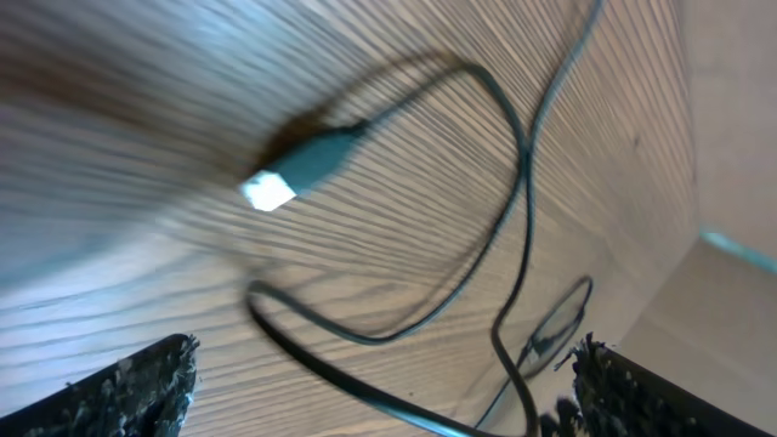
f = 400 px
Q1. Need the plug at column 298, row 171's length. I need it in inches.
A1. ~2.2 inches

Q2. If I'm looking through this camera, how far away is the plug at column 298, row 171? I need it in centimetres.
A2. ~13.9 centimetres

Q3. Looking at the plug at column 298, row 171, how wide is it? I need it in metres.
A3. ~0.016 metres

